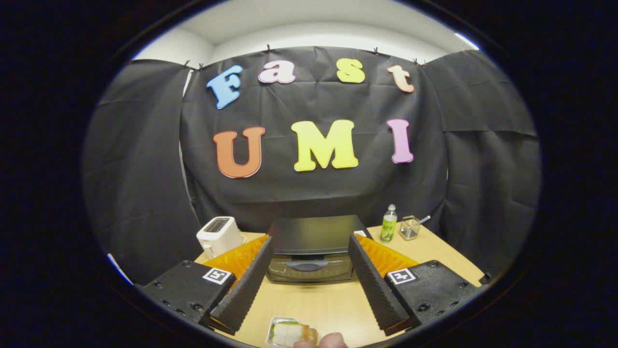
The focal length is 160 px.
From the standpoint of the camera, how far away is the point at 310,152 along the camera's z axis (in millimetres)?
810

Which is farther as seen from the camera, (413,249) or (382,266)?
(413,249)

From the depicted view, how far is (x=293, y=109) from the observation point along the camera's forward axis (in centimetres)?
78.3

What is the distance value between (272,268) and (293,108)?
0.845 metres

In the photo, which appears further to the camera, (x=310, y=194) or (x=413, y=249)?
(x=310, y=194)

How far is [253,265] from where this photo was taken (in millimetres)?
85

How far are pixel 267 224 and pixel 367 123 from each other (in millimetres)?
871

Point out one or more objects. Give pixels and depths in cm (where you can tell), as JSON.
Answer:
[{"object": "toaster oven", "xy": [311, 251], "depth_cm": 36.1}, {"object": "food", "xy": [292, 333]}]

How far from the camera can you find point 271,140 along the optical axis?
0.794 metres

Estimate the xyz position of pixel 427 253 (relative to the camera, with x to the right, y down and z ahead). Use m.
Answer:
(0.484, 0.381, 0.439)

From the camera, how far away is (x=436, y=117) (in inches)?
30.16

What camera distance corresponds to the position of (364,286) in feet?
0.253

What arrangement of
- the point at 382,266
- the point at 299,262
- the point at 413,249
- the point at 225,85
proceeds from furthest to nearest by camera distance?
the point at 225,85 > the point at 413,249 > the point at 299,262 > the point at 382,266

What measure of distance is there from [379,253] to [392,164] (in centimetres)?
83.3

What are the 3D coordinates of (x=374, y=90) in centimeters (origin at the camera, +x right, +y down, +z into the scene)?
(38.4, -61.6, 77.3)

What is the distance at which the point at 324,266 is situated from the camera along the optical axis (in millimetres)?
338

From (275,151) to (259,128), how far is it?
177 mm

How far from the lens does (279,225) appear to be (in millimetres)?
505
